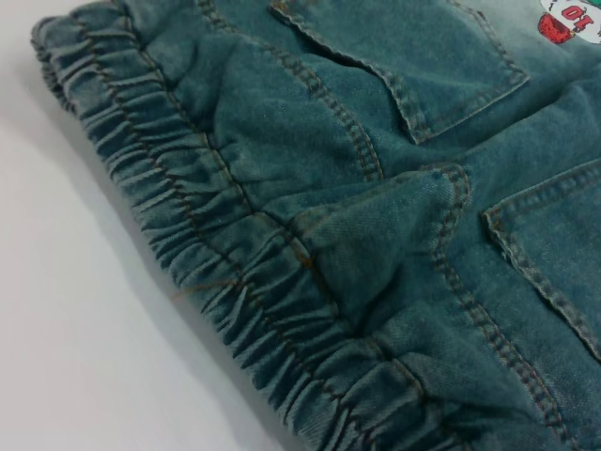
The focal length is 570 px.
Question: Let me know the depth of the surface at x=441, y=307.
Answer: 0.218 m

Question: Which is the more faraway one, the surface at x=299, y=335 or the surface at x=300, y=42?
Answer: the surface at x=300, y=42

Question: The surface at x=177, y=405 is it farther from camera than the surface at x=300, y=174? Yes or no?
Answer: no

Question: What's the z-distance of the surface at x=362, y=223 from the camera?
Answer: 0.216 m

Question: Give me the depth of the surface at x=320, y=88.
Answer: 0.250 m

Question: Distance of the surface at x=299, y=335 relative to the surface at x=177, y=405?
Answer: 0.044 m

